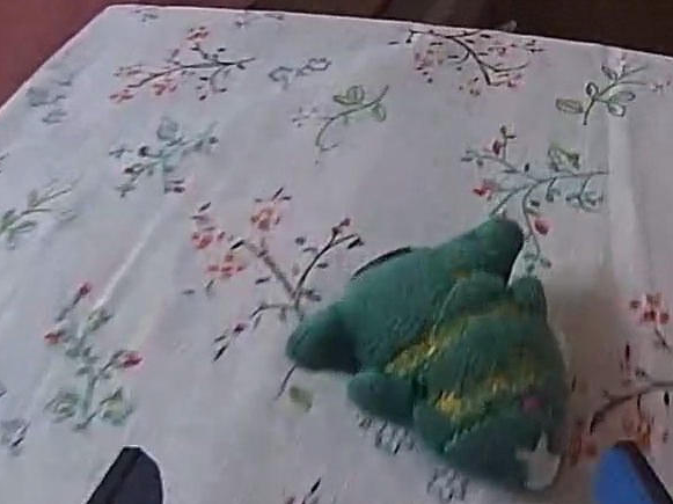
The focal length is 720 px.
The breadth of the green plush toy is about 4.9 cm.
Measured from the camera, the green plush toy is 16.0 cm away.
